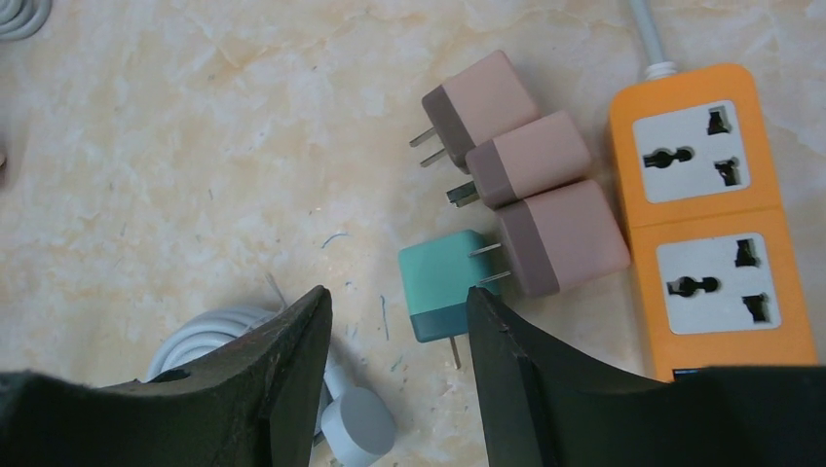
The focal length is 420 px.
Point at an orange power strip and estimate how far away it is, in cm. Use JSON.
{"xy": [716, 224], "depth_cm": 15.1}
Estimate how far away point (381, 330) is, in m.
0.23
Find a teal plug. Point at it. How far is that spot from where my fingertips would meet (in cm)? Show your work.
Where the fingertips would meet: at (402, 294), depth ≈ 14.9 cm
Teal plug: at (442, 282), depth ≈ 19.2 cm
Ahead = object depth - fingertip depth = 19.2 - 14.9 = 4.3 cm
Right of the fingertips ≈ 1.7 cm
Down from the fingertips ≈ 0.1 cm
Straight-line distance = sqrt(ahead^2 + right^2 + down^2) = sqrt(4.3^2 + 1.7^2 + 0.1^2) = 4.6 cm
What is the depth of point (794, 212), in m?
0.17
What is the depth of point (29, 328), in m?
0.35
